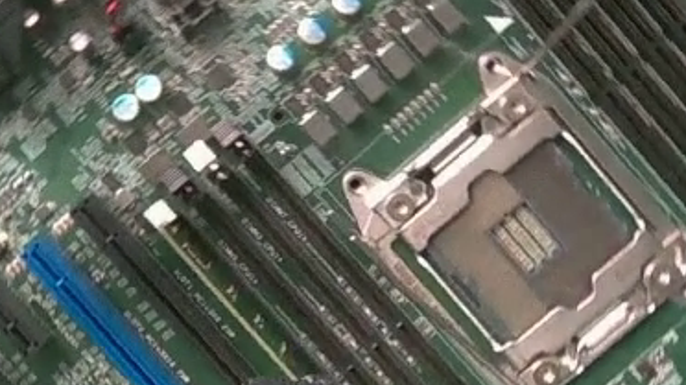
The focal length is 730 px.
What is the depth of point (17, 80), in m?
0.23
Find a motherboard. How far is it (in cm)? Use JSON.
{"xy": [336, 144], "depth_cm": 22.6}
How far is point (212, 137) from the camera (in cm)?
21.4
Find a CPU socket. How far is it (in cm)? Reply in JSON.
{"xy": [530, 242], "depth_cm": 22.5}
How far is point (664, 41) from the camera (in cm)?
21.7
